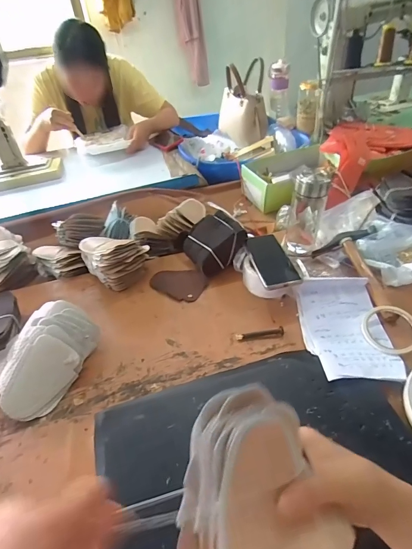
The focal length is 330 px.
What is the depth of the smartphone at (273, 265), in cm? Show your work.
Edge pixels: (257, 236), (285, 287)
Physical span across the line of sight ≈ 11.8 cm
Span in the image = √((285 − 257)² + (287 − 236)²) = 58 px
Depth = focal length × physical span / span in the image = 330 × 11.8 / 58 = 67.1 cm
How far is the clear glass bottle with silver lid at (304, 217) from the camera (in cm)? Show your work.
Edge pixels: (316, 168), (294, 256)
Physical span across the line of sight ≈ 19.5 cm
Span in the image = √((316 − 294)² + (256 − 168)²) = 91 px
Depth = focal length × physical span / span in the image = 330 × 19.5 / 91 = 70.7 cm
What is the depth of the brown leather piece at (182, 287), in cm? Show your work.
Edge pixels: (150, 286), (208, 282)
Physical span across the line of sight ≈ 13.0 cm
Span in the image = √((208 − 150)² + (286 − 282)²) = 58 px
Depth = focal length × physical span / span in the image = 330 × 13.0 / 58 = 74.0 cm
